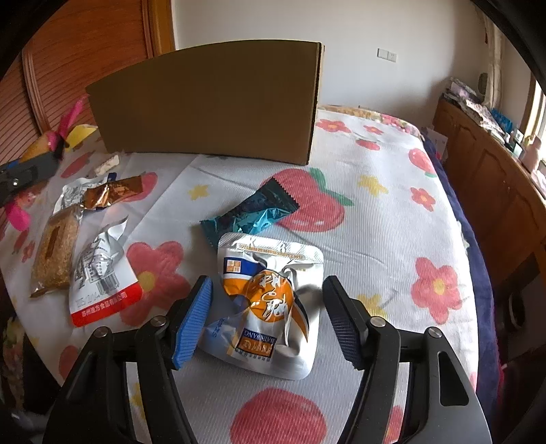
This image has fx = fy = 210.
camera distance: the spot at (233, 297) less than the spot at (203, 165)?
yes
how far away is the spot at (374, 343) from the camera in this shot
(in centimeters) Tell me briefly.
The spot at (374, 343) sits about 6.3 centimeters away.
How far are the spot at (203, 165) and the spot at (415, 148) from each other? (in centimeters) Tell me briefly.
About 30.1 centimeters.
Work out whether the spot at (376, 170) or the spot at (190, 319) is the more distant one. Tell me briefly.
The spot at (376, 170), by depth.
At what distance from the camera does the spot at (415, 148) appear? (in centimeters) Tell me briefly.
24.8 centimeters from the camera.
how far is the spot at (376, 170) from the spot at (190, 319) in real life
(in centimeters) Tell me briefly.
I get 22.1 centimeters.
